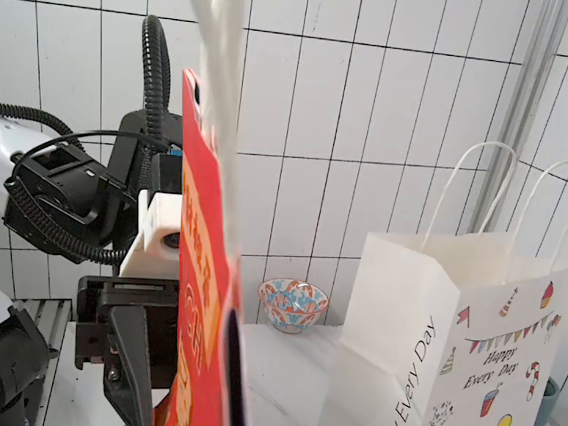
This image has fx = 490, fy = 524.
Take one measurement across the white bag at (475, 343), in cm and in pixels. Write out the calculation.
Physical span ≈ 22.7 cm
Opposite edges: (348, 309), (549, 364)
Span in pixels = √((549 − 348)² + (364 − 309)²) = 208 px
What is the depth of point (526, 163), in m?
0.811
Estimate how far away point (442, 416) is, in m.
0.479
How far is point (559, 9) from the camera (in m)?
0.734
